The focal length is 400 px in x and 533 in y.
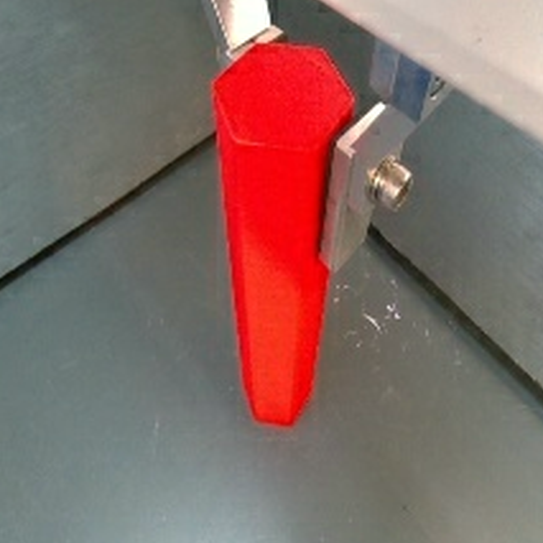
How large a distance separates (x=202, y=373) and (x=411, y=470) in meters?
0.12

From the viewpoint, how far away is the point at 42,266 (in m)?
0.28

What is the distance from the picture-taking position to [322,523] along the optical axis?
7.86 inches

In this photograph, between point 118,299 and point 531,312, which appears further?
point 118,299

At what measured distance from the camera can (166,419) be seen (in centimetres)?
22.6

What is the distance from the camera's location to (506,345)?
230mm

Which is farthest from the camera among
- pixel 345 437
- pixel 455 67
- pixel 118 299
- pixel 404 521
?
pixel 118 299

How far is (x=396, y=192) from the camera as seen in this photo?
0.348 ft

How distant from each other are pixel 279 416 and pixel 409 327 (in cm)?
9.7

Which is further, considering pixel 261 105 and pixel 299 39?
pixel 299 39

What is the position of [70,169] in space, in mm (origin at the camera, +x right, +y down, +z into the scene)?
(-143, -54, 283)

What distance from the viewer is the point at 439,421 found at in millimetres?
224

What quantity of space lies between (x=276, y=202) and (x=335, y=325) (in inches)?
5.80

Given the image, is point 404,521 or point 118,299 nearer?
point 404,521

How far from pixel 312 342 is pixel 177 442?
0.09 metres

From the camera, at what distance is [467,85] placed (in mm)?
69

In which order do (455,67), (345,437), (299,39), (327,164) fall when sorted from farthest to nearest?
1. (299,39)
2. (345,437)
3. (327,164)
4. (455,67)

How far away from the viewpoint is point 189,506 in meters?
0.20

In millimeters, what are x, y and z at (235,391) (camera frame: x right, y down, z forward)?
(-21, 53, 234)

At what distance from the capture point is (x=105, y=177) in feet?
0.97

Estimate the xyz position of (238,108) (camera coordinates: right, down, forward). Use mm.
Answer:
(-9, -35, 115)

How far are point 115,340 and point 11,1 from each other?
0.593ft

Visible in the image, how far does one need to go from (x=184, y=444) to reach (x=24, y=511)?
85 millimetres
